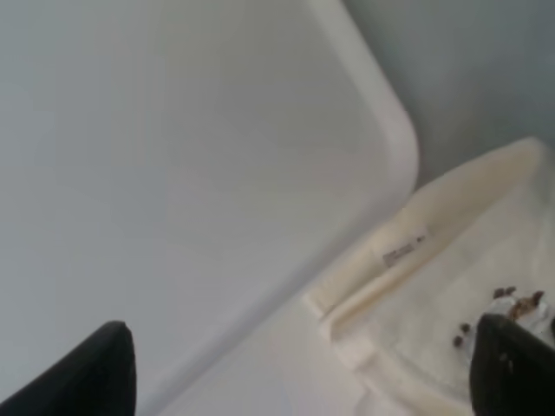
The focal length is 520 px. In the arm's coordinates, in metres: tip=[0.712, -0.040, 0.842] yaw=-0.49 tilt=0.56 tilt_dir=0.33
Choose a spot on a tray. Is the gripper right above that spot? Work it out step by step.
Tray: pixel (174, 156)
Where the gripper would land: (186, 281)
Error right in the image ~ -0.005 m
Error up in the image ~ 0.053 m
Image right, in the arm's axes = (cos(yaw), sin(yaw)) = (cos(-0.49), sin(-0.49)) = (0.882, -0.471)
Image up, in the arm's axes = (-sin(yaw), cos(yaw)) = (0.471, 0.882)
Move = error right * image right + error up * image up = -0.005 * (0.882, -0.471) + 0.053 * (0.471, 0.882) = (0.021, 0.049) m
Target = tip + move = (0.712, -0.040) + (0.021, 0.049) = (0.733, 0.009) m
Distance to move = sqrt(0.021**2 + 0.049**2) = 0.053 m
Lined up (within 0.02 m)? 0.053 >= 0.02, so no
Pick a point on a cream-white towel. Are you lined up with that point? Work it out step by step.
Cream-white towel: pixel (434, 295)
Where the gripper would land: (186, 281)
Error right in the image ~ 0.127 m
Error up in the image ~ -0.015 m
Image right, in the arm's axes = (cos(yaw), sin(yaw)) = (cos(-0.49), sin(-0.49)) = (0.882, -0.471)
Image up, in the arm's axes = (-sin(yaw), cos(yaw)) = (0.471, 0.882)
Move = error right * image right + error up * image up = 0.127 * (0.882, -0.471) + (-0.015) * (0.471, 0.882) = (0.105, -0.073) m
Target = tip + move = (0.712, -0.040) + (0.105, -0.073) = (0.817, -0.113) m
Distance to move = sqrt(0.105**2 + (-0.073)**2) = 0.128 m
Lined up (within 0.02 m)? 0.128 >= 0.02, so no
